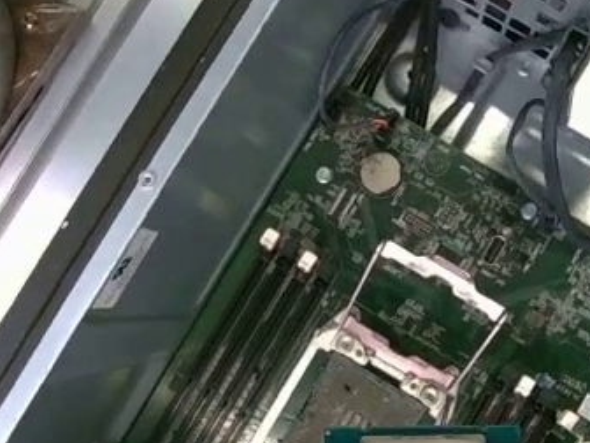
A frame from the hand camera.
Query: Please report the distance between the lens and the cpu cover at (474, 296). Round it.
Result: About 28 centimetres.
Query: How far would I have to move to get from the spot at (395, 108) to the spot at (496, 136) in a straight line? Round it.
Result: About 5 centimetres.
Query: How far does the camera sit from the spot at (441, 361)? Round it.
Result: About 32 centimetres.
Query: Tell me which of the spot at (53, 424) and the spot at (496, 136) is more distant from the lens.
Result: The spot at (496, 136).
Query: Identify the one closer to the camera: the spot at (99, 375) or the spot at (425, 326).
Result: The spot at (99, 375).
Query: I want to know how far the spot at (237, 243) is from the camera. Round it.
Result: About 34 centimetres.
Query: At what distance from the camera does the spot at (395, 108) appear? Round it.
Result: About 36 centimetres.
